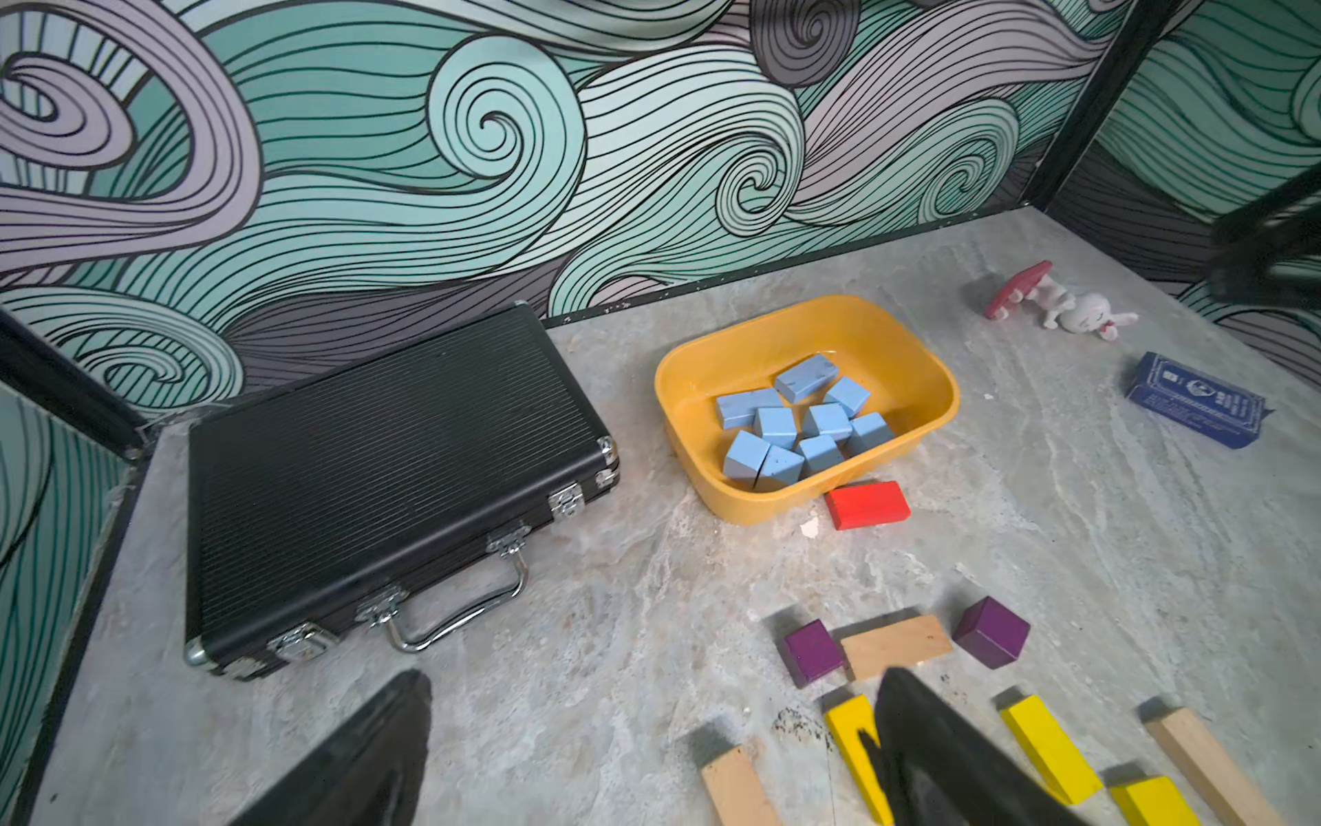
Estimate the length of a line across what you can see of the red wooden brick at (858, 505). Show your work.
Physical size ≈ 6.5 cm
Endpoints: (829, 510), (906, 499)
Apparent size = √((906 - 829)² + (510 - 499)²) = 78 px
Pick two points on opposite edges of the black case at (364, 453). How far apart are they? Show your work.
Physical size ≈ 20.0 cm
Endpoints: (335, 370), (414, 592)
Apparent size = √((414 - 335)² + (592 - 370)²) = 236 px
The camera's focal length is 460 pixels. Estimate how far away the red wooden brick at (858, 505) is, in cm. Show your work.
Depth = focal length · physical size / apparent size = 460 · 6.5 / 78 = 38.3 cm
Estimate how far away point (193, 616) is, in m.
0.291
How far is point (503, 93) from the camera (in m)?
0.406
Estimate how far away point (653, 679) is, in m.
0.328
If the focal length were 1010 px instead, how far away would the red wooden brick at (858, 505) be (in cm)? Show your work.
Depth = focal length · physical size / apparent size = 1010 · 6.5 / 78 = 84.2 cm
